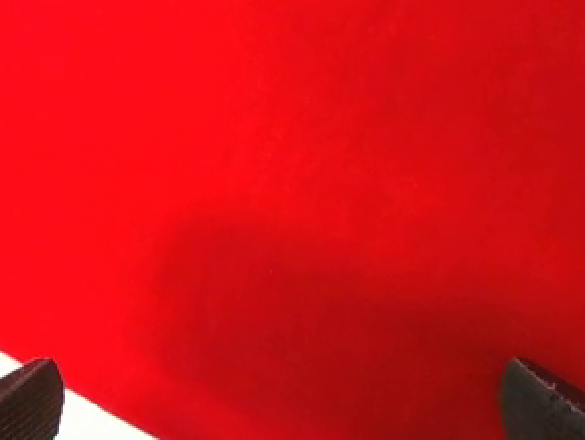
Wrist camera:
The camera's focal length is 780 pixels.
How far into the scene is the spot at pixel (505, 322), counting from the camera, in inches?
5.9 in
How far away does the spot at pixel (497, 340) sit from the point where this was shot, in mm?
150 mm
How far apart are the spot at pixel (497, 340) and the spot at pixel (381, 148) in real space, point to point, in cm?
4.4 cm
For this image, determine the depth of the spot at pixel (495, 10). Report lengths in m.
0.140 m
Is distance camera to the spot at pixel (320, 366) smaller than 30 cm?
Yes
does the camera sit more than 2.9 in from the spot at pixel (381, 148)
Yes
